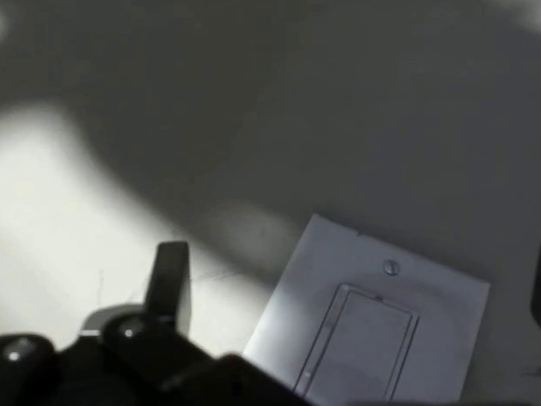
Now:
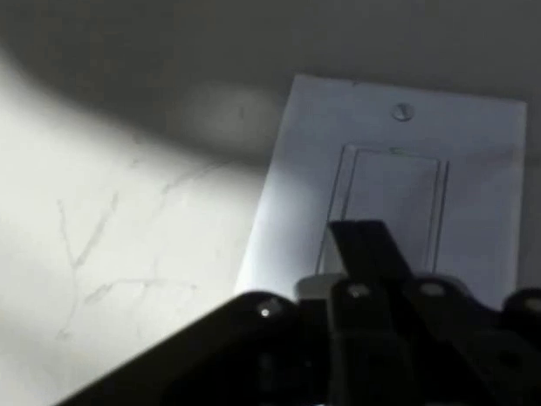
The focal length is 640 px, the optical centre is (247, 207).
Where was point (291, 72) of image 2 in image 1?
[309, 210]
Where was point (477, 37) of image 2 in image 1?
[464, 219]
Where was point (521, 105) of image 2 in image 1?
[486, 285]
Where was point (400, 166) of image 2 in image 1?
[380, 311]
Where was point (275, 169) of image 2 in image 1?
[280, 289]
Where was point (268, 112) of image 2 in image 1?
[285, 239]
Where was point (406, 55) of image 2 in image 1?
[404, 219]
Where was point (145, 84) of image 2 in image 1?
[190, 189]
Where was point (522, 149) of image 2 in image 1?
[478, 322]
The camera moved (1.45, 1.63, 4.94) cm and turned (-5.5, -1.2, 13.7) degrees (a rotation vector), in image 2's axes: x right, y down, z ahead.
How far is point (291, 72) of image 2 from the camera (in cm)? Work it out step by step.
In image 1: (309, 210)
Lens distortion: small
Corrected for the turn = (309, 210) rotated by (5.5, 1.2, -13.7) degrees = (314, 132)
Parallax in y = 132 - 72 = 60 px
Pixels from centre = 132 - 207 = -75 px
Depth = (focal length · move down - pixels from centre · move ahead) / parallax = (640 · 1.63 - (-75) · 4.94) / 60 = (1043.2 - (-370.5)) / 60 = 1413.7 / 60 = 23.6 cm
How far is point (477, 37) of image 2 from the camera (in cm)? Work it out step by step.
In image 1: (464, 219)
Lens distortion: small
Corrected for the turn = (464, 219) rotated by (5.5, 1.2, -13.7) degrees = (470, 104)
Parallax in y = 104 - 37 = 67 px
Pixels from centre = 104 - 207 = -103 px
Depth = (focal length · move down - pixels from centre · move ahead) / parallax = (640 · 1.63 - (-103) · 4.94) / 67 = (1043.2 - (-508.82)) / 67 = 1552.02 / 67 = 23.2 cm
